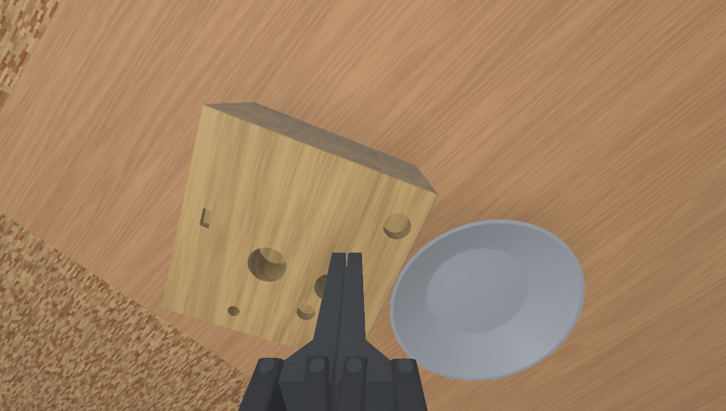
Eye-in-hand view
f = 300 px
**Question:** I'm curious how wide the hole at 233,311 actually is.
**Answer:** 0.007 m

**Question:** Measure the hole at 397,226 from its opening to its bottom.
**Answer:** 0.009 m

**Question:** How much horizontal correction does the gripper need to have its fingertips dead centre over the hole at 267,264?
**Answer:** 0.051 m

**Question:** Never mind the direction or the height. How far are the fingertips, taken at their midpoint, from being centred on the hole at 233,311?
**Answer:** 0.087 m

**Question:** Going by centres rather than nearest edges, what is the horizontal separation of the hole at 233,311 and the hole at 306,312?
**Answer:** 0.044 m

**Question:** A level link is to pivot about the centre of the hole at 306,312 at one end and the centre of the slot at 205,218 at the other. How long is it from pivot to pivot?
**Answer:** 0.080 m

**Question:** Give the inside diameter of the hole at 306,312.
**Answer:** 0.011 m

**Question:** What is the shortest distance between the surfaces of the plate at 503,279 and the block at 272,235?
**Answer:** 0.018 m

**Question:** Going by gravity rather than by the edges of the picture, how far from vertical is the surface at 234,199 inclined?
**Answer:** 90°

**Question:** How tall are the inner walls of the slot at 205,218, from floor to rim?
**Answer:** 0.004 m

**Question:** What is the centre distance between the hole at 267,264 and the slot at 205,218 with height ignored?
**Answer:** 0.042 m

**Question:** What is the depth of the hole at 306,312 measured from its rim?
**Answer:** 0.006 m

